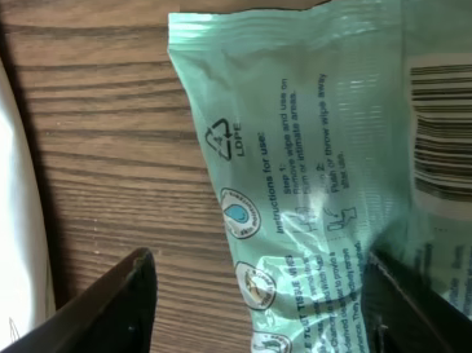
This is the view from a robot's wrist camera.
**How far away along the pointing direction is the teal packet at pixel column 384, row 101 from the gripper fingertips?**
0.9 centimetres

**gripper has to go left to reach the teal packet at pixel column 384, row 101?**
no

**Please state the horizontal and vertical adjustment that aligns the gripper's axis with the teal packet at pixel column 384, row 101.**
2.6 centimetres to the right, 3.8 centimetres up

